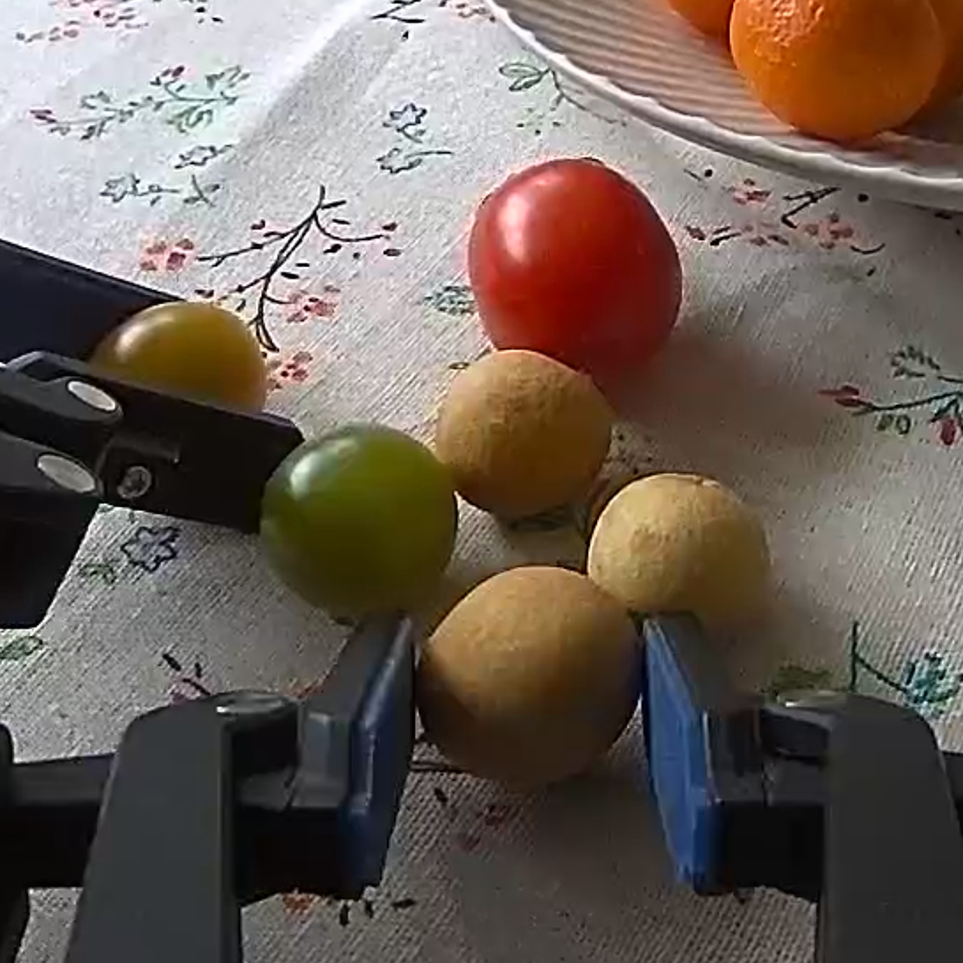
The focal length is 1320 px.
the red tomato at 569,250 is the destination; in depth from the camera, the tan rough-skinned round fruit at 530,672 goes farther
For the tan rough-skinned round fruit at 530,672 versus the green tomato at 363,506 in the camera frame, the vertical direction is down.
Measured against the green tomato at 363,506, the tan rough-skinned round fruit at 530,672 falls to the right in the image.
The green tomato at 363,506 is offset from the red tomato at 569,250, in the camera's directions, by 0.028 metres to the left, 0.035 metres down and 0.026 metres back.
